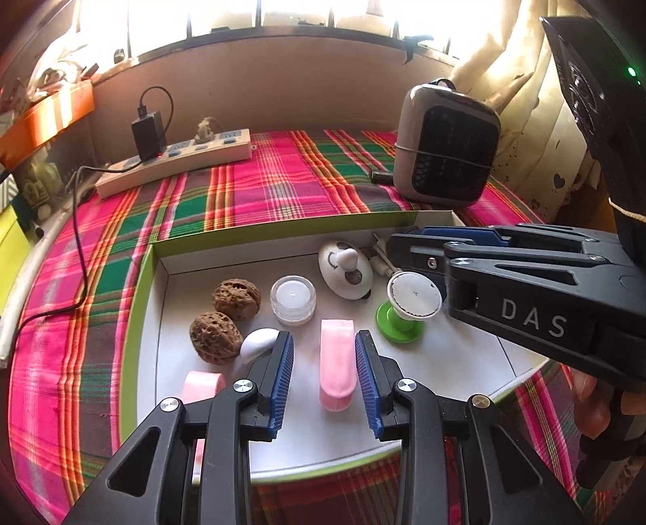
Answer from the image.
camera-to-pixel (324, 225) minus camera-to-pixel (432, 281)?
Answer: I'd say 30 mm.
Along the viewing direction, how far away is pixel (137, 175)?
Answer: Close to 256 mm.
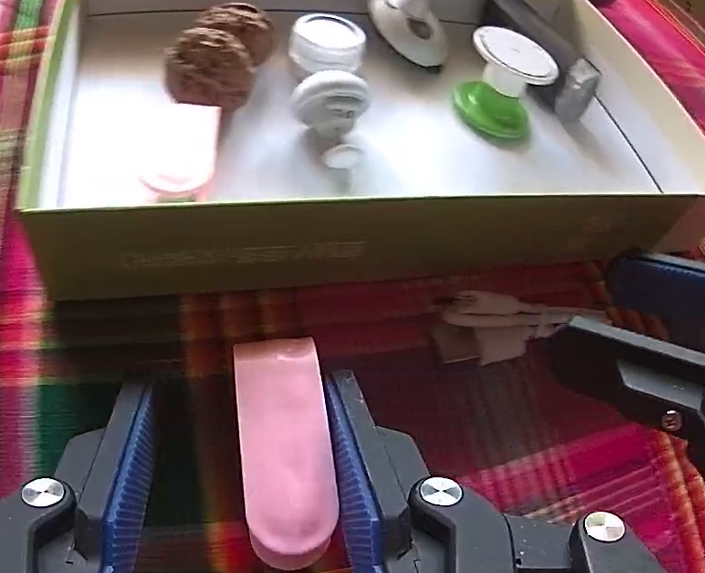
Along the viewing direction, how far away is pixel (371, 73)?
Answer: Close to 209 mm.
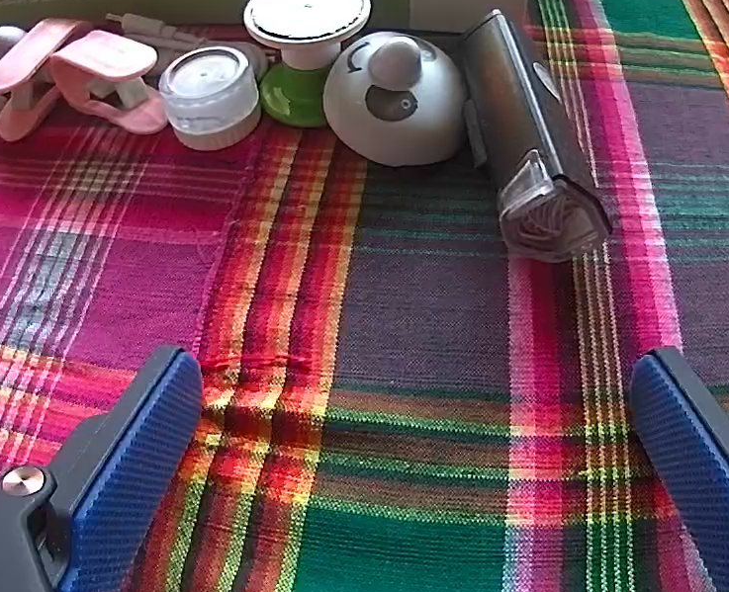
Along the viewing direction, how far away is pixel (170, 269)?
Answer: Close to 142 mm.
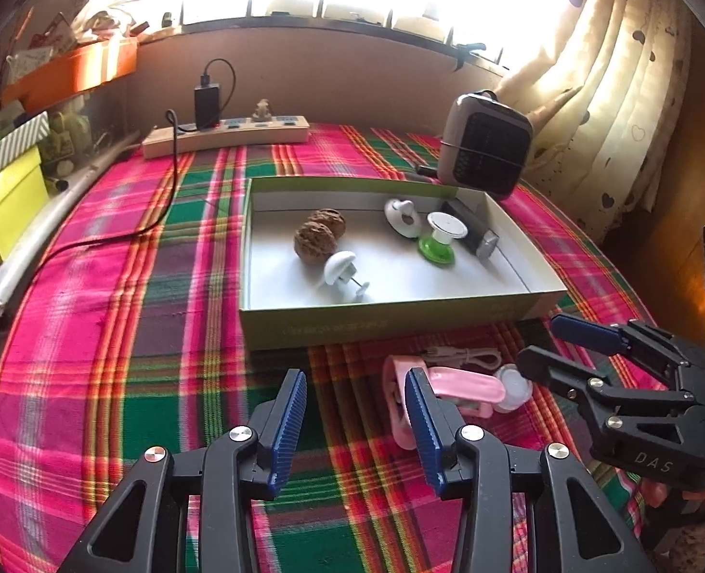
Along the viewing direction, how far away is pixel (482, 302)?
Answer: Close to 171 mm.
